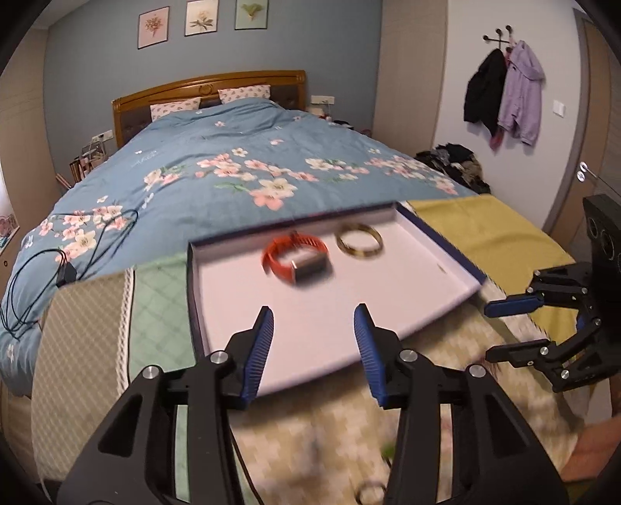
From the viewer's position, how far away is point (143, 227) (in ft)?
1.340

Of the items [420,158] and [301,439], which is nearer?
[301,439]

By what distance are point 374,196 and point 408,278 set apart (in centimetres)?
37.3

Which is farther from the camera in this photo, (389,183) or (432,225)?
(389,183)

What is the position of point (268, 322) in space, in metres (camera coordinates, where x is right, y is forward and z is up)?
(-0.021, 0.107, -0.034)

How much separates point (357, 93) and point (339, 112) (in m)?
0.309

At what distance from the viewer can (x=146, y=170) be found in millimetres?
686

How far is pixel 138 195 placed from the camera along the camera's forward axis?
1.970 ft

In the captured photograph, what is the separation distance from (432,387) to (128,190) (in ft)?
3.093

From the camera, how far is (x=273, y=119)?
150.4 centimetres

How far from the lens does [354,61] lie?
6.199 feet

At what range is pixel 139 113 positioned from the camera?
138.0 cm

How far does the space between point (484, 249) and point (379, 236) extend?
0.188 meters

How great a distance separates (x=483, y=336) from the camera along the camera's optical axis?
0.194 metres

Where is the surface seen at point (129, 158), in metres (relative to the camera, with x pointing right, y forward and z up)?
(-0.941, 0.883, 0.469)

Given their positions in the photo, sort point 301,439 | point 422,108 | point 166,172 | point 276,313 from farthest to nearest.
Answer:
point 422,108 → point 166,172 → point 276,313 → point 301,439

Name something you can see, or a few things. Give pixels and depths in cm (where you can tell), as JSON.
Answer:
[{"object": "blue floral duvet", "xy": [233, 167], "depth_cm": 63.9}, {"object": "orange wristband", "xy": [297, 258]}, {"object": "gold bangle", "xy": [360, 242]}, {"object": "black cable", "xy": [58, 253]}, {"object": "cloth", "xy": [89, 342]}]

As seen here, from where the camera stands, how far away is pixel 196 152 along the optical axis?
0.735 meters
